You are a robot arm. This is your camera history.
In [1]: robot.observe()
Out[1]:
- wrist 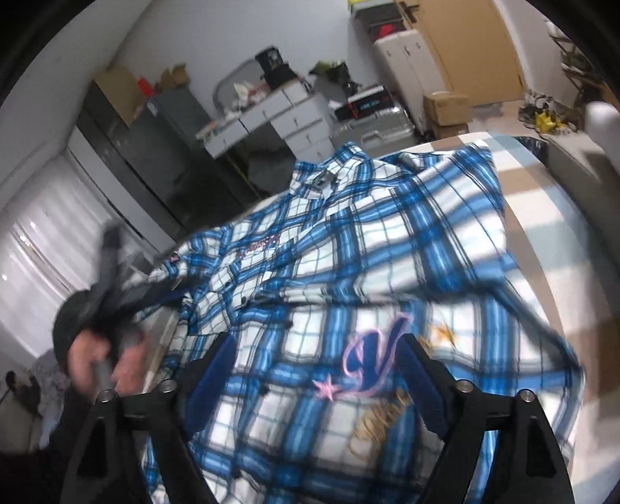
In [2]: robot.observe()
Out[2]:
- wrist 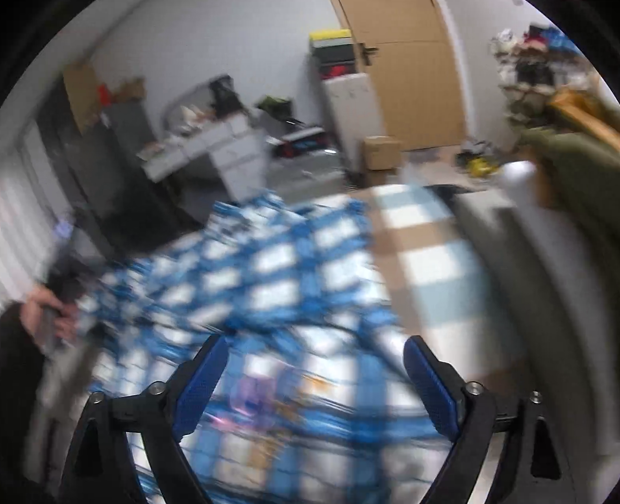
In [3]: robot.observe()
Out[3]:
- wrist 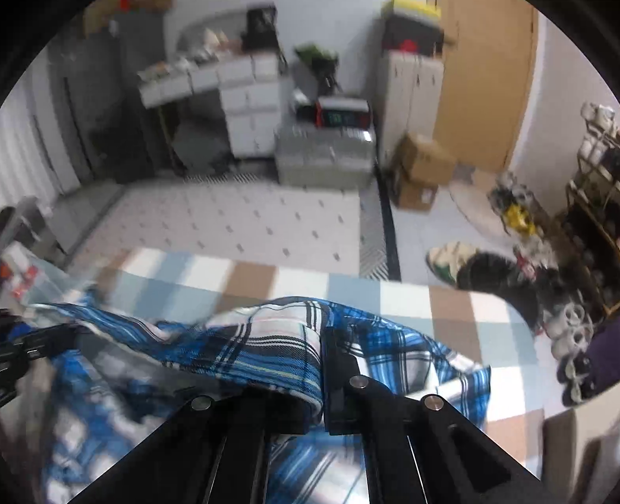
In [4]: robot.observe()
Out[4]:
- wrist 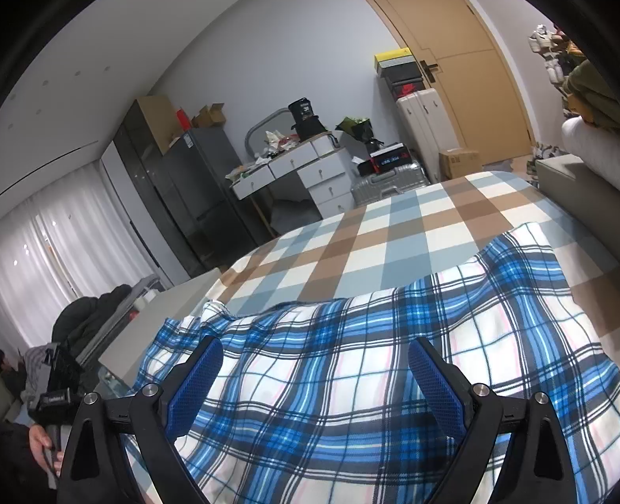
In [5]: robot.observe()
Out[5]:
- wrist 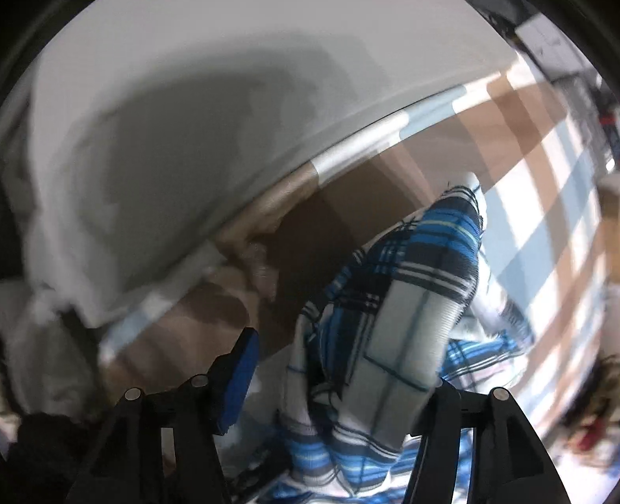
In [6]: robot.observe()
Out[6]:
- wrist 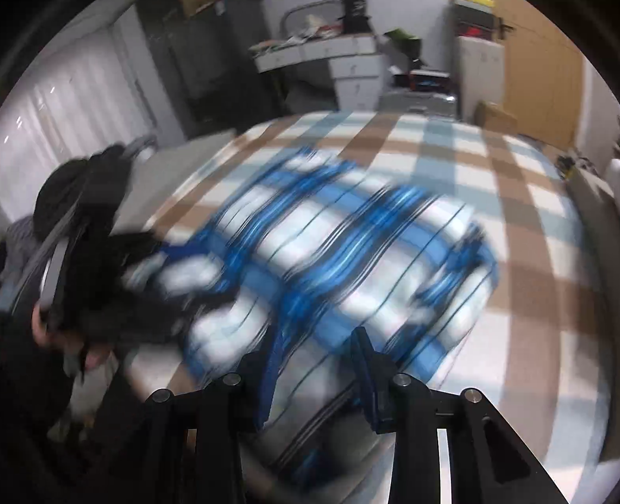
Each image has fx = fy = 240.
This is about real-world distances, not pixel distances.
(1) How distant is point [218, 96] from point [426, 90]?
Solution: 1.74 metres
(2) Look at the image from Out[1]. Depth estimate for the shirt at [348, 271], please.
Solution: I'd estimate 0.27 metres.
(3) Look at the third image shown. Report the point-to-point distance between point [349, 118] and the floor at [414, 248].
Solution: The distance is about 0.59 metres.
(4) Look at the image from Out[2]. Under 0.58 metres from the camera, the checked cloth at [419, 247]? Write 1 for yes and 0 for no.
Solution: 1
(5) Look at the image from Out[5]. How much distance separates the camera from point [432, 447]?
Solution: Around 0.04 metres.
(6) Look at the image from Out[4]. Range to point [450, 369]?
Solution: It's 0.08 metres away.
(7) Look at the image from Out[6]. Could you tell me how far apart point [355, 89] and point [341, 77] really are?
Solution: They're about 0.14 metres apart.
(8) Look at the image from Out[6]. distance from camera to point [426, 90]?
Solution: 1.05 metres from the camera.
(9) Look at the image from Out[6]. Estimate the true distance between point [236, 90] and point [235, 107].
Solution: Just about 0.18 metres.
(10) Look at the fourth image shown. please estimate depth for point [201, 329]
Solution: Its depth is about 0.31 metres.
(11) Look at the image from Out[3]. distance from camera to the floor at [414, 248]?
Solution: About 0.87 metres.
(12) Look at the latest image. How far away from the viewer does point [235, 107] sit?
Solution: 1.84 metres.
